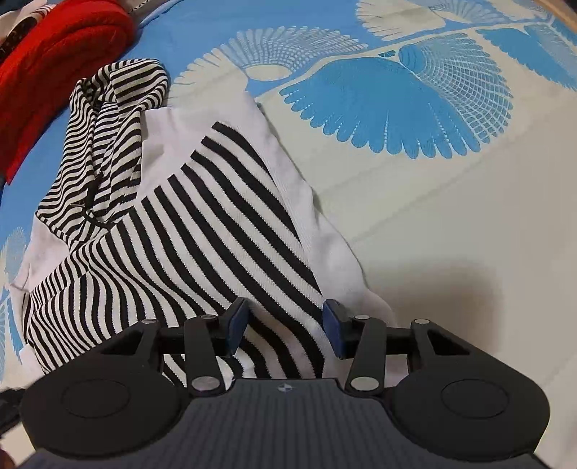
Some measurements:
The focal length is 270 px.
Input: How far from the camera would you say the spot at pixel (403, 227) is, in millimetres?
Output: Around 172 mm.
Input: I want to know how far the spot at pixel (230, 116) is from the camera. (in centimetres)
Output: It's 22.0 cm away.
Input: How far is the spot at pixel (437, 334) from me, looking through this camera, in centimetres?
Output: Its depth is about 7.8 cm.
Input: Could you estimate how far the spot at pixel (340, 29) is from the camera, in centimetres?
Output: Estimated at 25.4 cm.
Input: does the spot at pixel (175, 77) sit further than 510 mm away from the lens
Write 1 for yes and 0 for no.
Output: 0
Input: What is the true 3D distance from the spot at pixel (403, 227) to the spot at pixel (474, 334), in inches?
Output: About 3.5 in.
